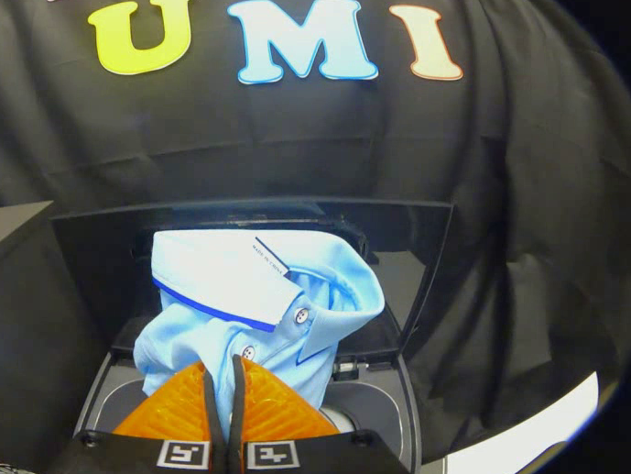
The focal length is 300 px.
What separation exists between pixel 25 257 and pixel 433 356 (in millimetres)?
1290

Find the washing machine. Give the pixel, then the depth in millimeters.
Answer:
(378, 413), 283 millimeters

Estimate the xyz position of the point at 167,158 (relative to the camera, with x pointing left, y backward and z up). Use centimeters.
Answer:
(38.8, -71.2, 25.1)

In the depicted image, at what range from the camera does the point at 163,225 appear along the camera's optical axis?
21.6cm

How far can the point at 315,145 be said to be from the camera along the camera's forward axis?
0.739 metres

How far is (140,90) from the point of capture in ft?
2.002

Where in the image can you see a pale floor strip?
(516, 448)

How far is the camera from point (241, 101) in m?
0.669

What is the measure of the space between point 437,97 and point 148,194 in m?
0.875

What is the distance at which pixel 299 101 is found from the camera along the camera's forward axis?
0.679 meters

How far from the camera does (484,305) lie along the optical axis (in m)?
0.873

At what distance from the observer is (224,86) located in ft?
2.117

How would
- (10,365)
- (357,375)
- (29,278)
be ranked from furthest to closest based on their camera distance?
(357,375)
(29,278)
(10,365)

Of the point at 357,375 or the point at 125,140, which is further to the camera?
the point at 125,140

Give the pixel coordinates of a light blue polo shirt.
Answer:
(260, 302)

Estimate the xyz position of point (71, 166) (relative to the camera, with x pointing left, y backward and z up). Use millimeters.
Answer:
(683, -632, 249)

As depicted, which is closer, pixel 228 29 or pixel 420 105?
pixel 228 29

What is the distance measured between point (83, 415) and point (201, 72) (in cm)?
83.8

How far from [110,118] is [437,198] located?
3.166 feet

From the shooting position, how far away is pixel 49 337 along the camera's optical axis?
204mm
